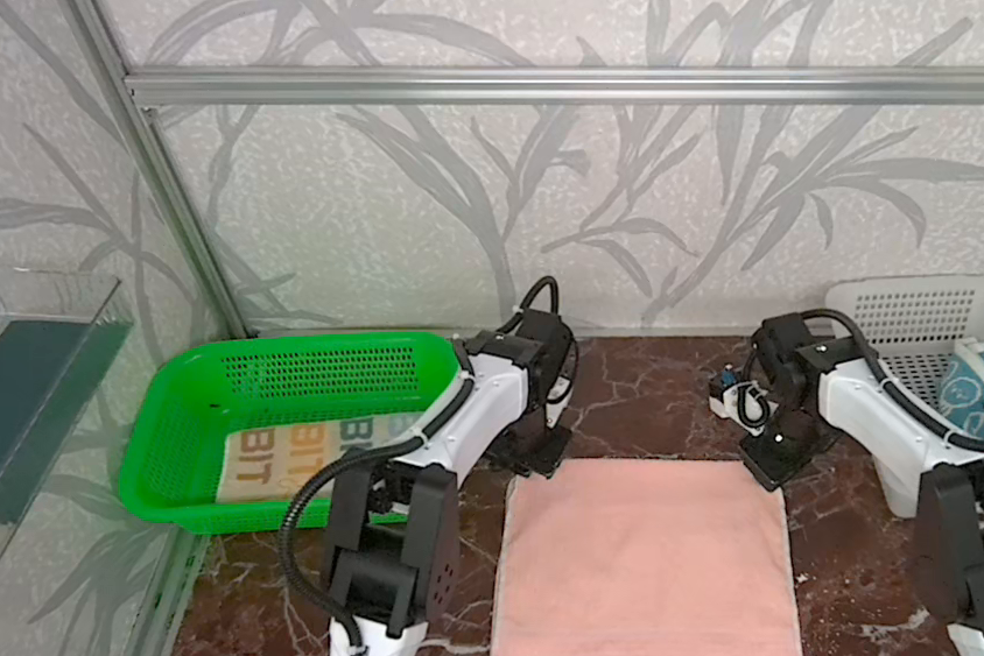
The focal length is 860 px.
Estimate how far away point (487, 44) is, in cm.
95.0
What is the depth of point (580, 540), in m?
1.02
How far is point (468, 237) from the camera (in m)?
1.16
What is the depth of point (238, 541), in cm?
103.0
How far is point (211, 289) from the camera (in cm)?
116.6
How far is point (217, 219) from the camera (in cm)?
112.2
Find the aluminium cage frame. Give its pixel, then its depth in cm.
(153, 92), 95.5 cm
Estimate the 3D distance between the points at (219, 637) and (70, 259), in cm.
43.7
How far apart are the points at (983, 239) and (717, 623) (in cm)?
64.9
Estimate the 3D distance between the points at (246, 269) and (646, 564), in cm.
68.9
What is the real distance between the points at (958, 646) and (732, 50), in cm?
67.2
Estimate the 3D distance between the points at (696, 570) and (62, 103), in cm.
84.1
